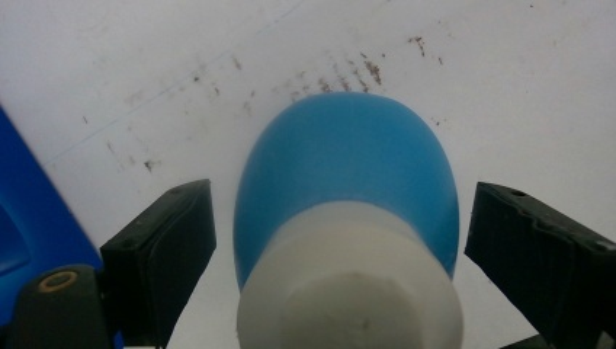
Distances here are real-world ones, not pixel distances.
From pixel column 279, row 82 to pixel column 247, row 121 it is 4 centimeters.
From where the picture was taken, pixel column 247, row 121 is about 23 centimeters away.
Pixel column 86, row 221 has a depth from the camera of 25 centimeters.
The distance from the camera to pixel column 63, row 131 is 24 centimeters.
